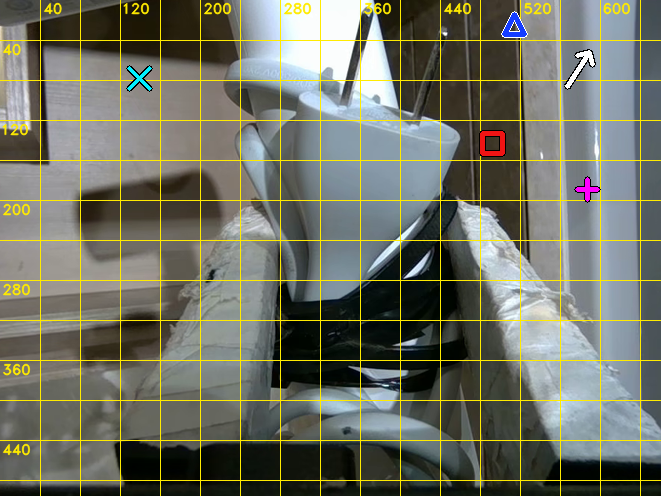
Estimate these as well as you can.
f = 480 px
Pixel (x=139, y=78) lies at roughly 557 mm from the camera.
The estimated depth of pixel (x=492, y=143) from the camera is 417 mm.
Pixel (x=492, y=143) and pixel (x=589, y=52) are 114 mm apart.
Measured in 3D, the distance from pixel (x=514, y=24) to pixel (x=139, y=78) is 410 mm.
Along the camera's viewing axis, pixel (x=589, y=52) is 413 mm out.
